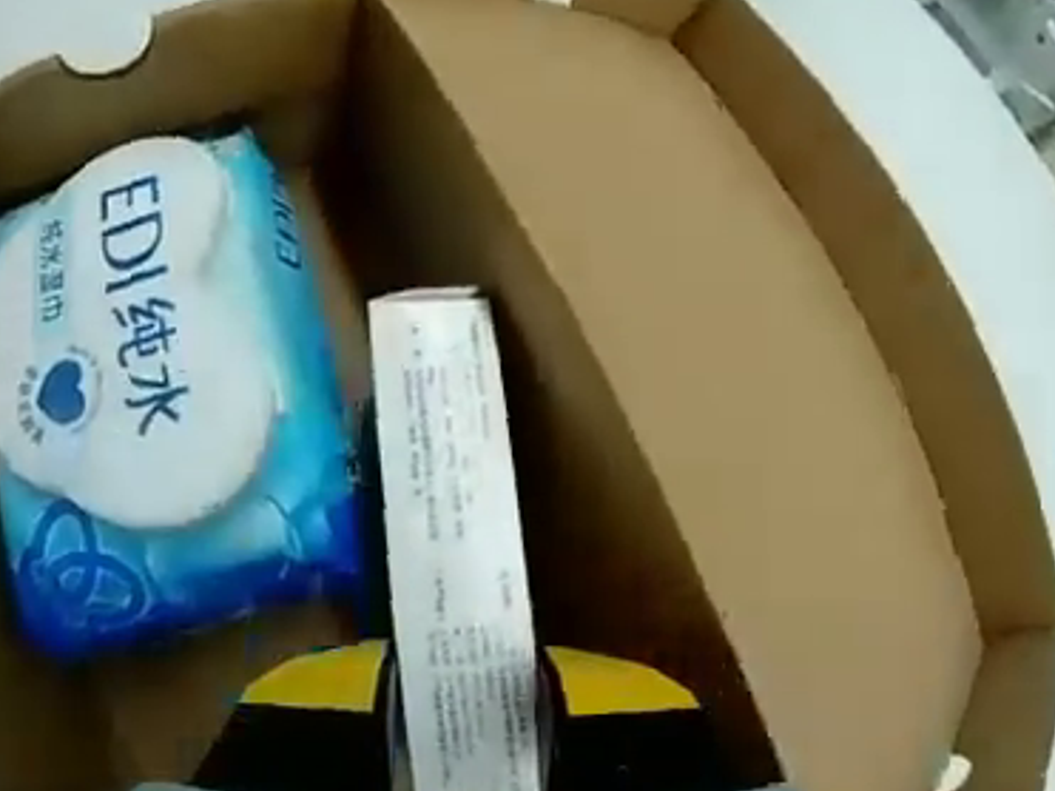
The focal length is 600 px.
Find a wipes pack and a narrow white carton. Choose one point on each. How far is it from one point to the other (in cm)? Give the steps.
Wipes pack: pixel (166, 394), depth ~ 12.1 cm
Narrow white carton: pixel (439, 388), depth ~ 12.9 cm
Difference across the image ~ 6.0 cm
Depth difference = 12.9 - 12.1 = 0.8 cm
Total distance = sqrt(difference across the image**2 + depth difference**2) = sqrt(6.0**2 + 0.8**2) = 6.1 cm
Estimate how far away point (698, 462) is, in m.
0.105
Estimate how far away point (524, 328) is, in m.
0.125
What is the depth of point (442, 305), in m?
0.135
